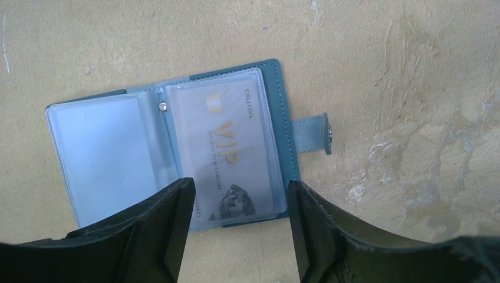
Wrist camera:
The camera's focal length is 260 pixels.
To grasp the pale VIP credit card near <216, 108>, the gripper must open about 0.055 metres.
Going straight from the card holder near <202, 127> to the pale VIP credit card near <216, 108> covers 0.014 metres.
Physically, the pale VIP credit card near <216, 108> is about 0.092 metres in length.
